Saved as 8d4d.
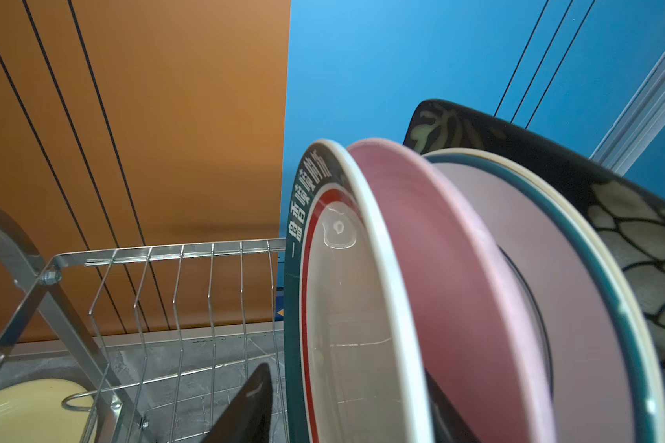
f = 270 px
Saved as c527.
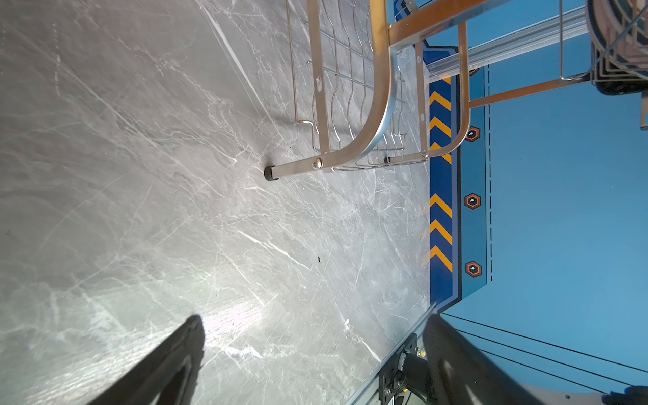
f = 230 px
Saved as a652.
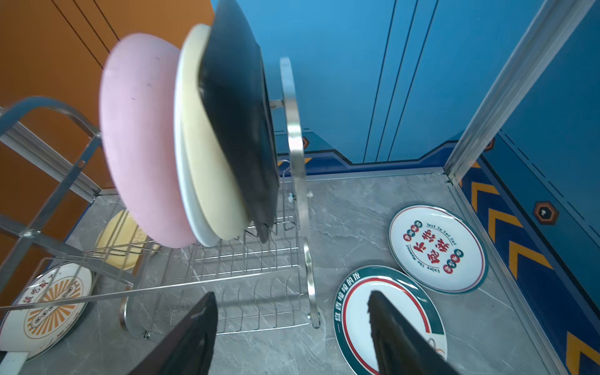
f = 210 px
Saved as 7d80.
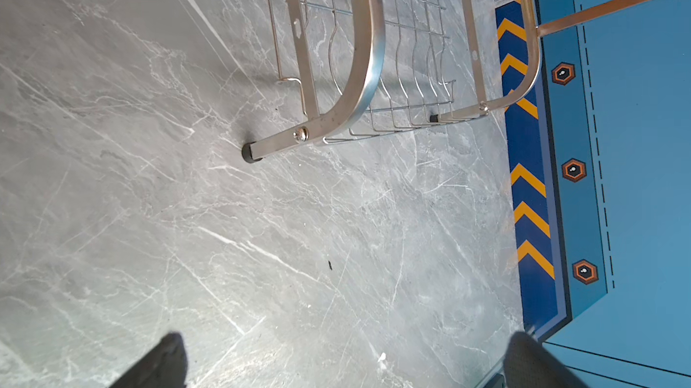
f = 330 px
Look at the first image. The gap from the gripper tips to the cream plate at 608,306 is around 4 in.
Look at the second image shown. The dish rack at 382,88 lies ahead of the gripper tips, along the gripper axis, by 4 in.
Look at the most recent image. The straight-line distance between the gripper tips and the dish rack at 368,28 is 5 in.
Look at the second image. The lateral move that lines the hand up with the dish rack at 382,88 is 2 in right.
